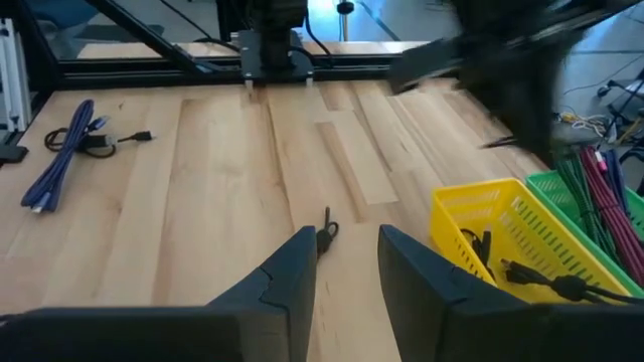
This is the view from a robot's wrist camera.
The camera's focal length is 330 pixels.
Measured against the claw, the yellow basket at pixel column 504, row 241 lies right.
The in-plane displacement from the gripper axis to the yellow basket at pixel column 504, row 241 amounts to 19.9 cm right and 13.6 cm down.
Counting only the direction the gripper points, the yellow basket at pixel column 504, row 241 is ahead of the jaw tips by 22.5 cm.
